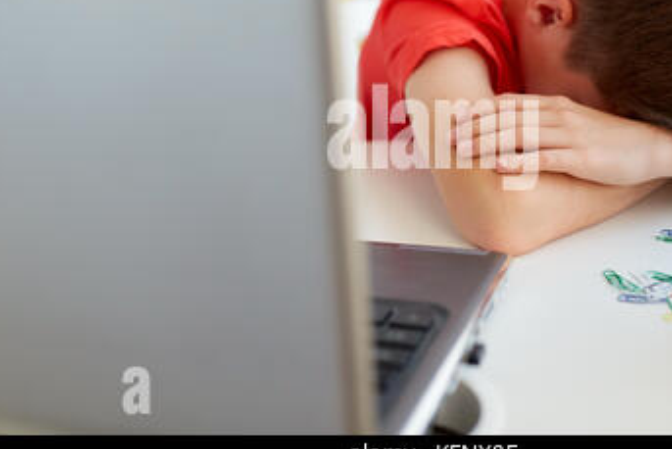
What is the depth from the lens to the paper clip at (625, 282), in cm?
49.3
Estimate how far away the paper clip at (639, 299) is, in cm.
47.0
